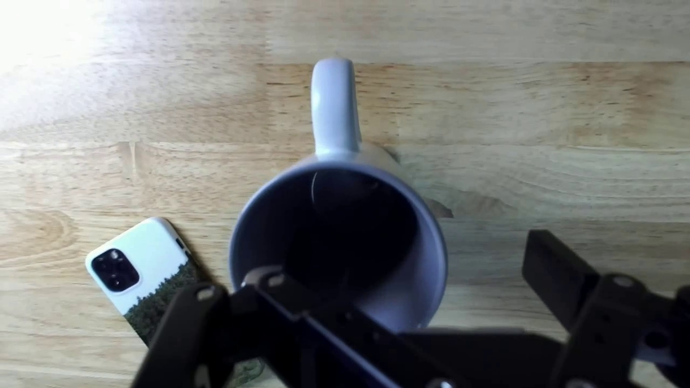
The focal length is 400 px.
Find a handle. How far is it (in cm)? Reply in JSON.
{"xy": [332, 104], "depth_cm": 15.8}
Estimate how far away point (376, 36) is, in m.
0.246
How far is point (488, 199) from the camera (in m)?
0.269
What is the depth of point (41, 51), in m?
0.263
